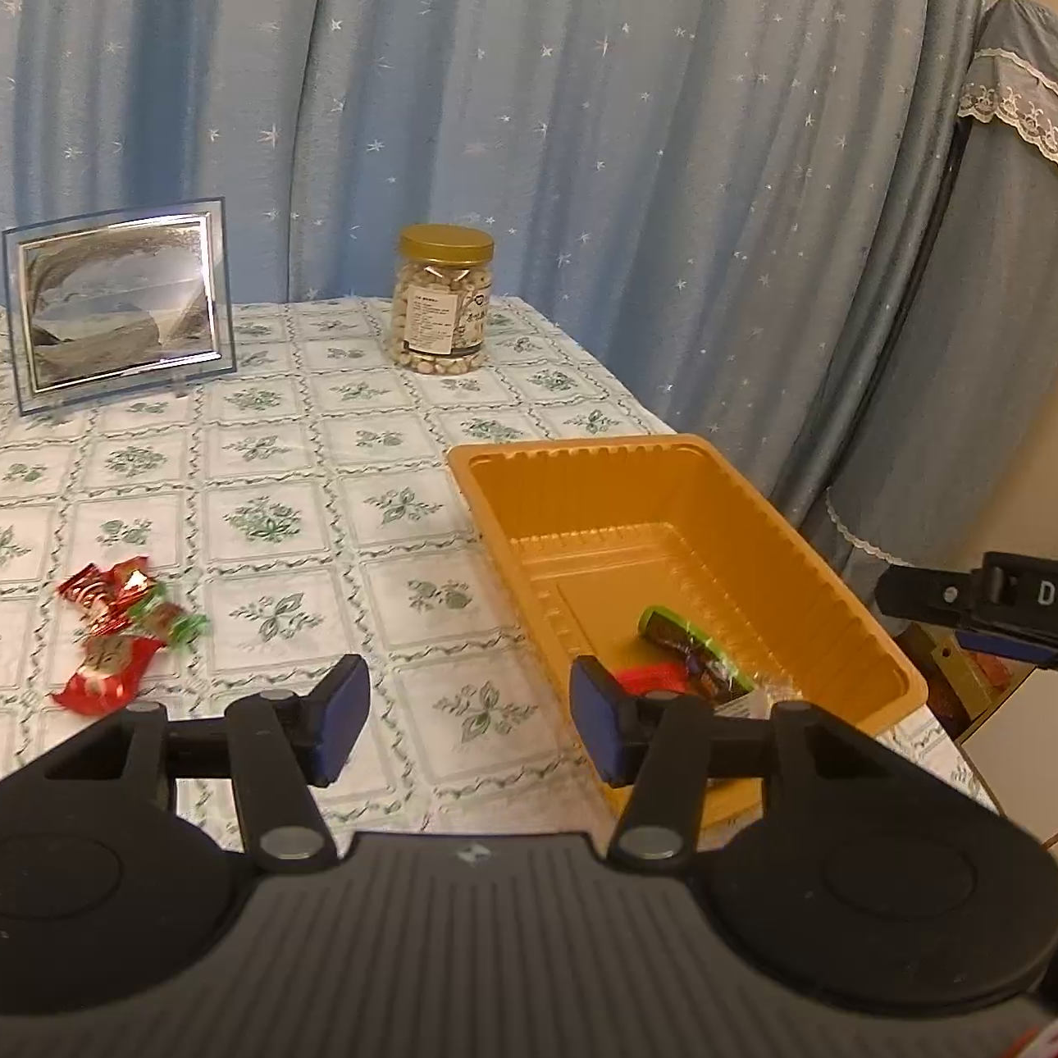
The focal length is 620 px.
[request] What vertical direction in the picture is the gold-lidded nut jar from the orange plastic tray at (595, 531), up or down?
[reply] up
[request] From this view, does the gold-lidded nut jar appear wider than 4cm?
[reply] yes
